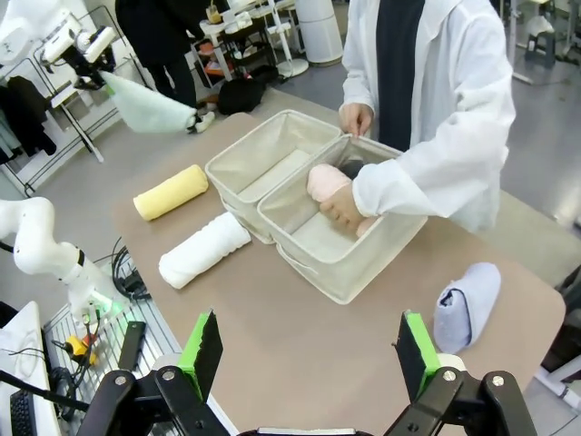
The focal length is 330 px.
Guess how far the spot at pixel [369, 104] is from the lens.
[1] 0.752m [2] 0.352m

1

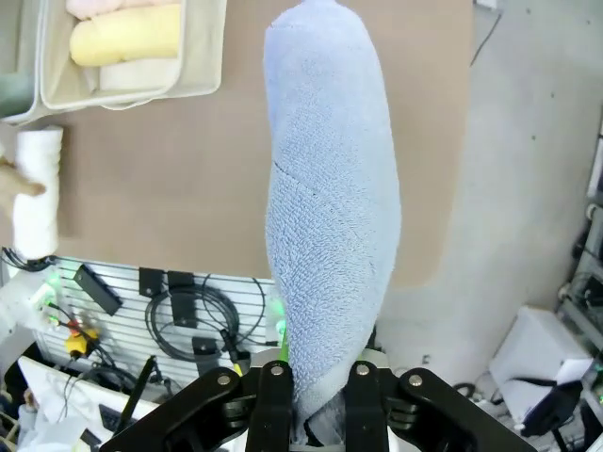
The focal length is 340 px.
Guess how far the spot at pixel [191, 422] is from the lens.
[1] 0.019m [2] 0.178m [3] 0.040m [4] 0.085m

4

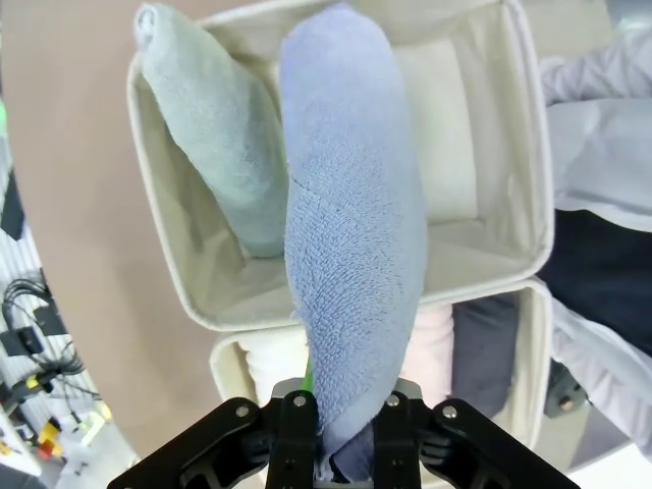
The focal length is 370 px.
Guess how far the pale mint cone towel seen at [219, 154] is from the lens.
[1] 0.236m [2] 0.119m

1

